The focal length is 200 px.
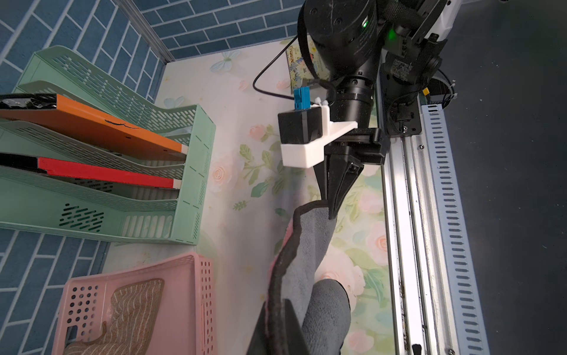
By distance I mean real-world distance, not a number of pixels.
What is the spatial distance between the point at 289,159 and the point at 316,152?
2.6 centimetres

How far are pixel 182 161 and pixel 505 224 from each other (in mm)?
728

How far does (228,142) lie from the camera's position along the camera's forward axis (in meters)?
0.549

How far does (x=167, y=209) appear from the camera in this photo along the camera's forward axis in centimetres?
50.8

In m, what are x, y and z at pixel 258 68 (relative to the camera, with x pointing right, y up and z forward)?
(-0.065, 0.336, 0.612)

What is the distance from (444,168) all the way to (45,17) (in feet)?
2.997

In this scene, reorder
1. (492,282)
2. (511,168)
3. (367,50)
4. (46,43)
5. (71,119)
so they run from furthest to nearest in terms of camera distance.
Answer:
(46,43), (511,168), (492,282), (71,119), (367,50)

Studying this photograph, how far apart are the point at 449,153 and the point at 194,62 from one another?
78.4 centimetres

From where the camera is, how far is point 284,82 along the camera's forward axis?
0.569m

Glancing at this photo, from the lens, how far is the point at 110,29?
0.577 meters

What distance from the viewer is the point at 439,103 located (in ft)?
1.471

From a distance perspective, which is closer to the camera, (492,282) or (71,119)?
(71,119)

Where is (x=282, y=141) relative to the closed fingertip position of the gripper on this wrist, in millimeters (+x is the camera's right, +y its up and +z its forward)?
(3, 88, 89)

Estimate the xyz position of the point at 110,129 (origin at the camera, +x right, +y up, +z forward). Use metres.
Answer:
(-0.281, 0.087, 0.330)

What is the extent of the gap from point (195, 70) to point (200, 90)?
0.316ft

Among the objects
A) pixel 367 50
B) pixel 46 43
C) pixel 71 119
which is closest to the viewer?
pixel 367 50

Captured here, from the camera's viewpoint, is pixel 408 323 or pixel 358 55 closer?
pixel 358 55

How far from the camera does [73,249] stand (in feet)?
1.553

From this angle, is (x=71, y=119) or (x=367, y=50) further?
(x=71, y=119)

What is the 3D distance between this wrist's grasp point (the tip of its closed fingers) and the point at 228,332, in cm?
40.3

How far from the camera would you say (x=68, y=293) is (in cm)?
42.6

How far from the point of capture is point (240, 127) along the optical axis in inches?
21.83

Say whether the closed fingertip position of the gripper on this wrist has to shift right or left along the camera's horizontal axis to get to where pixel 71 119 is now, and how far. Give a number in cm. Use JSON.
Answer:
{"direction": "left", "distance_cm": 31.6}

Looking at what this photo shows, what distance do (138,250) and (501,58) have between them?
0.967m

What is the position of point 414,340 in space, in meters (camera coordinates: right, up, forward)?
(0.232, -0.249, 0.337)

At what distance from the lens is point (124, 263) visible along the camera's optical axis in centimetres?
51.0

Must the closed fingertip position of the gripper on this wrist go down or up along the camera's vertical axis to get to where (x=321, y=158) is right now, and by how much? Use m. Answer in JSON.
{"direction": "up", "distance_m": 0.074}
